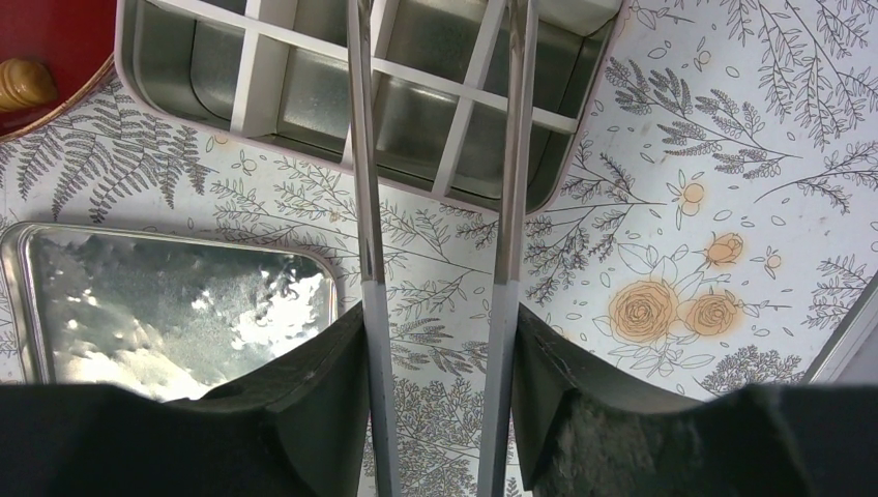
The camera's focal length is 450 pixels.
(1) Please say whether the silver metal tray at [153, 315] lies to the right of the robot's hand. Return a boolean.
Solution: false
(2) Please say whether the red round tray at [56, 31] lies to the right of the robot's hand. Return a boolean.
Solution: false
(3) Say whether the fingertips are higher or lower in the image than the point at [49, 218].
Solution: lower
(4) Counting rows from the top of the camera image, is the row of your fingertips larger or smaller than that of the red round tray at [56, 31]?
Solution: larger
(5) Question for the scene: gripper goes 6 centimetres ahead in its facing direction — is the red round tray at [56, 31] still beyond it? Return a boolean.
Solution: true
